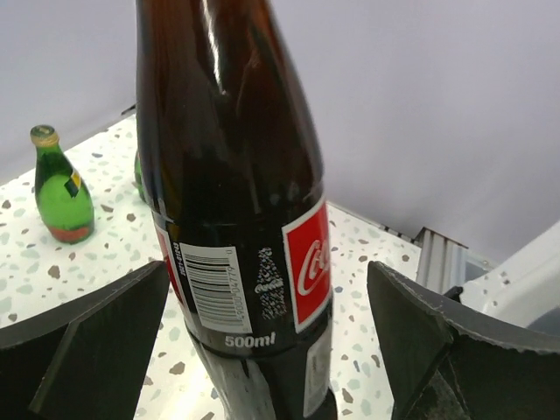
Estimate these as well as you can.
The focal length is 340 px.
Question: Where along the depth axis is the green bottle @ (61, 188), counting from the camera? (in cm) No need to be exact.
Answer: 45 centimetres

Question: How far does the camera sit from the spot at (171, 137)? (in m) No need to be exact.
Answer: 0.09 metres

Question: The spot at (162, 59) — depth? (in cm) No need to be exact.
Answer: 9 centimetres

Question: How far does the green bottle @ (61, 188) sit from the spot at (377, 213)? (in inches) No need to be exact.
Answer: 23 inches

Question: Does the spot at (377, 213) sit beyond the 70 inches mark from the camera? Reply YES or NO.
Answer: NO

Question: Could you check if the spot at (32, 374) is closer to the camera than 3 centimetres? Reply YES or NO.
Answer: NO

